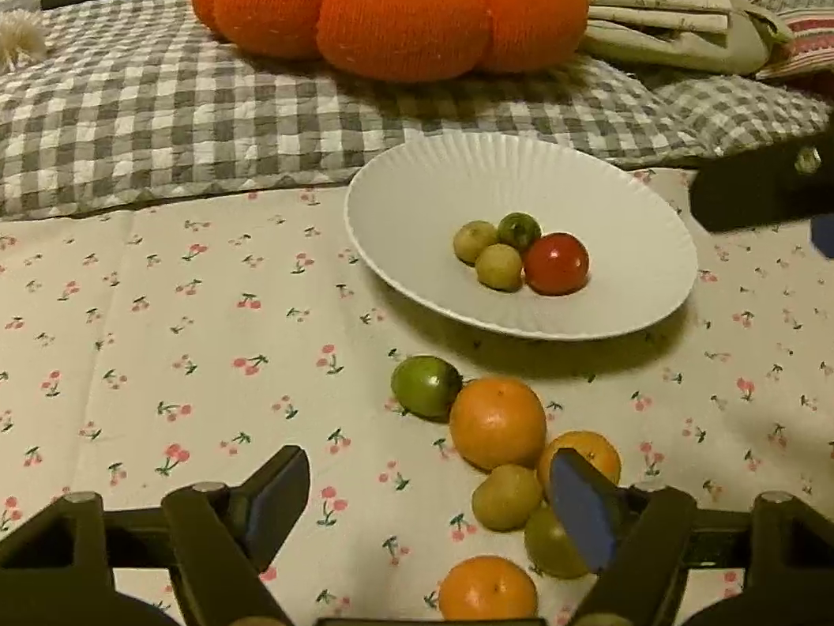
Were the red tomato at 557,262 exchanged with an item placed at the very middle of the picture, in which direction, right or left, would the red tomato at 557,262 be carried?
=> Left
From the camera's viewpoint, on which side of the green fruit at 426,386 is the red tomato at 557,262 located: left or right?
=> Right
If the photo were flipped upside down, which of the red tomato at 557,262 or the green fruit at 426,386 would end up nearer the top edge?
=> The green fruit
